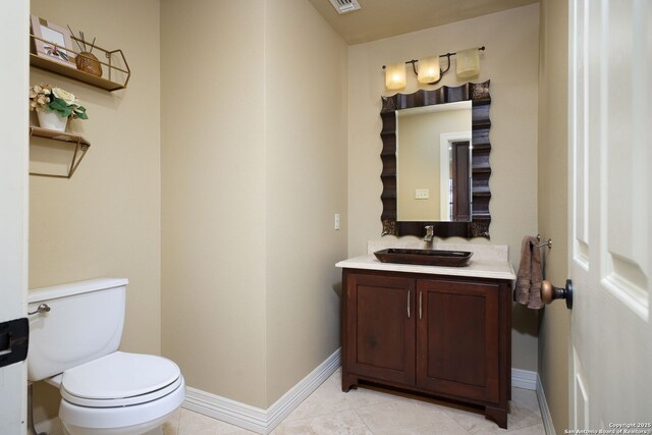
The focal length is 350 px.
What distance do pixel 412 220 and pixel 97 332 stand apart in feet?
6.93

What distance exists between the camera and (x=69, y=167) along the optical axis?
183cm

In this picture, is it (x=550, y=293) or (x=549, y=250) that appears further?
(x=549, y=250)

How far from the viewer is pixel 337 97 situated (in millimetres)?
2742

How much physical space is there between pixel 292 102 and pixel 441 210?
4.33 ft

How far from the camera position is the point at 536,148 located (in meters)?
2.35

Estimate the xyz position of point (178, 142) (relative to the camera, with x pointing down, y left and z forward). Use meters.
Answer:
(-0.48, 0.93, 2.21)

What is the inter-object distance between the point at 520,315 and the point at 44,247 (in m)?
2.87

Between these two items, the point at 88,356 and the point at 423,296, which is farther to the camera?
the point at 423,296

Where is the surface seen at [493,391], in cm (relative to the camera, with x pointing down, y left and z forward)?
(97, -93, 194)

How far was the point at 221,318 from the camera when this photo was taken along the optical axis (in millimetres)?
2082

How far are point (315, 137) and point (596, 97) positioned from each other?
196 centimetres

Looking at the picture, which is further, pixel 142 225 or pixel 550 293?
pixel 142 225

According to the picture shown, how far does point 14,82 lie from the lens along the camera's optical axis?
0.66m

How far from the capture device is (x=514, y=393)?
91.1 inches

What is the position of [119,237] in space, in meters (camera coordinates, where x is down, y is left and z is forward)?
(0.12, 1.22, 2.05)

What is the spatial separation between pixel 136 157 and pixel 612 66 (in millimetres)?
2282

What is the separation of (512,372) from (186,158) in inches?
103

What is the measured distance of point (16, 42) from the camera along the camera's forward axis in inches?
26.4

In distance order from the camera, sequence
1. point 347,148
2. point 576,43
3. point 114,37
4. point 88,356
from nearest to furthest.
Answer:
point 576,43
point 88,356
point 114,37
point 347,148

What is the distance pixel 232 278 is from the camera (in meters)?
2.04

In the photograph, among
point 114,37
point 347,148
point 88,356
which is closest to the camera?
point 88,356

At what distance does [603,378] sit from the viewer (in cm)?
52
